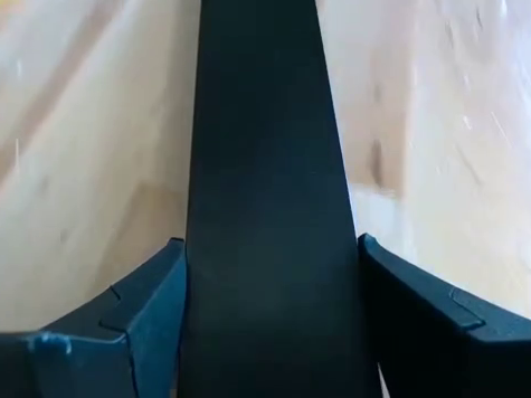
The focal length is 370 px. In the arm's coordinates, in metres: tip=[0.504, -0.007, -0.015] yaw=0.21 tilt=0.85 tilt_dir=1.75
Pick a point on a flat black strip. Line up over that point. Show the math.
Flat black strip: pixel (261, 163)
Spot straight below the gripper: (274, 260)
Gap right in the image ≈ -0.004 m
Gap up in the image ≈ 0.023 m
Image right, in the arm's axes = (cos(yaw), sin(yaw)) = (cos(0.21), sin(0.21)) = (0.978, 0.208)
Image up, in the arm's axes = (-sin(yaw), cos(yaw)) = (-0.208, 0.978)
Move = gap right × image right + gap up × image up = -0.004 × (0.978, 0.208) + 0.023 × (-0.208, 0.978) = (-0.009, 0.022) m
Goal = tip + move = (0.504, -0.007) + (-0.009, 0.022) = (0.495, 0.015) m
Length of the move = √((-0.009)² + 0.022²) = 0.024 m
Already lined up (within 0.02 m)? 0.024 ≥ 0.02, so no
